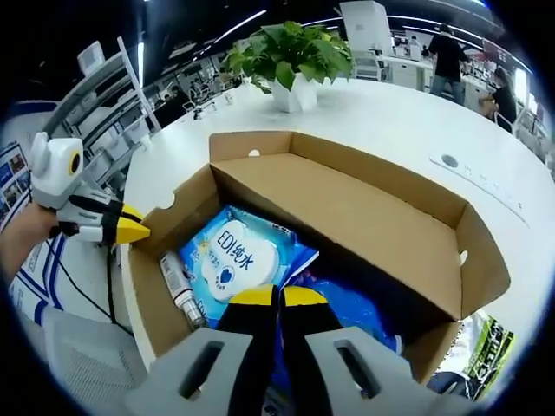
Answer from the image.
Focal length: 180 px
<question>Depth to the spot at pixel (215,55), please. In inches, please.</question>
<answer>173.7</answer>
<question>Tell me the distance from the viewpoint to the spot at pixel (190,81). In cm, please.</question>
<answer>455.9</answer>
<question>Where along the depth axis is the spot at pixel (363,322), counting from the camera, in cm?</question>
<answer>9.2</answer>
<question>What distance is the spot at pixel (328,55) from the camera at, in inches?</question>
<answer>13.0</answer>
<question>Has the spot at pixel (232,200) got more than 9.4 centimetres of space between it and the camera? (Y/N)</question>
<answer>Y.</answer>
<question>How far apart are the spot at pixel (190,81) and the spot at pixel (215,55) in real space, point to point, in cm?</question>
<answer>124.1</answer>
